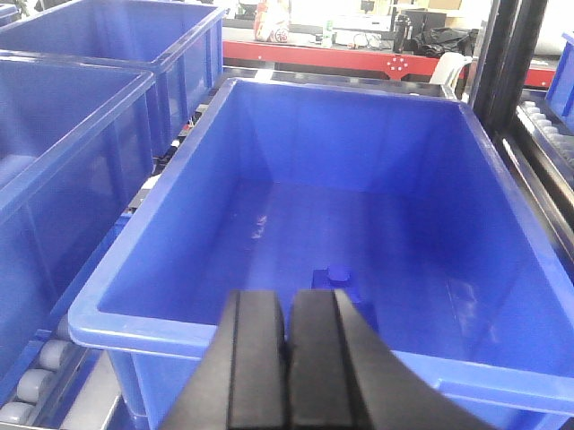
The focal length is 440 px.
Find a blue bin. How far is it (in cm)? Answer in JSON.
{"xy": [269, 107], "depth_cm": 65.6}
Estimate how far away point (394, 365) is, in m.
0.082
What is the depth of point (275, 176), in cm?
71.1
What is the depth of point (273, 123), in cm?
66.7
